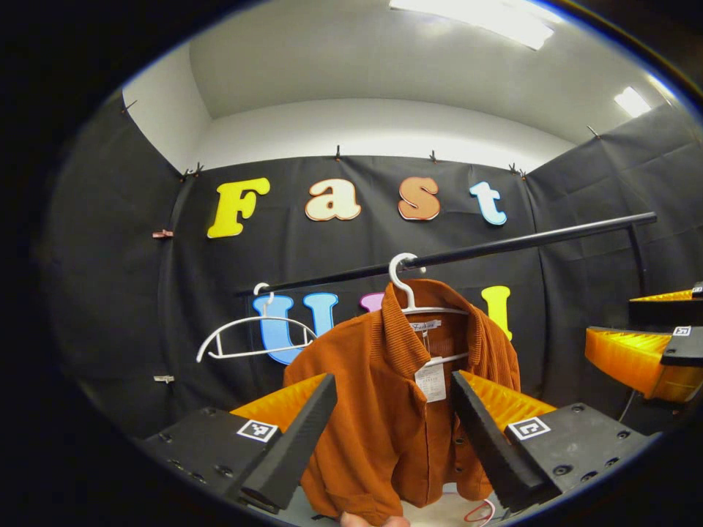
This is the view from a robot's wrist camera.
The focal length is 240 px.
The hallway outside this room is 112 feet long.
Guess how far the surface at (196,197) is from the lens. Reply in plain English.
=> About 968 mm.
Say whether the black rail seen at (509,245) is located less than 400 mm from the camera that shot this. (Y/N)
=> Y
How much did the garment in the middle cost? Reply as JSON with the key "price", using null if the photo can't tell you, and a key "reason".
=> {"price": null, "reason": "no readable price is visible in the photo"}
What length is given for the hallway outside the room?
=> 112 feet
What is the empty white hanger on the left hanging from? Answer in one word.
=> Rail
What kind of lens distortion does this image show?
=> Wide-angle fisheye distortion
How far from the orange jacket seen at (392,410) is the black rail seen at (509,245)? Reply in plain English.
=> My estimate is 314 mm.
